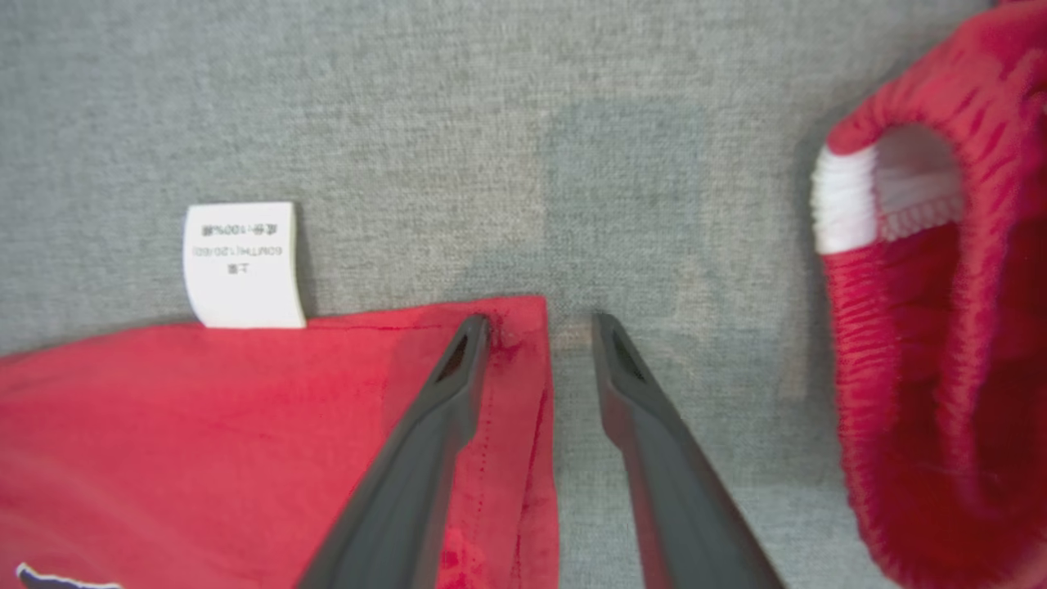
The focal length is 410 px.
1. I need the width of the white care label.
(a) 6.0 centimeters
(b) 2.8 centimeters
b
2. how far is the white care label at (238, 248) from the garment at (928, 205) in real life
(a) 24.3 centimeters
(b) 15.9 centimeters
(c) 37.3 centimeters
(d) 57.1 centimeters
b
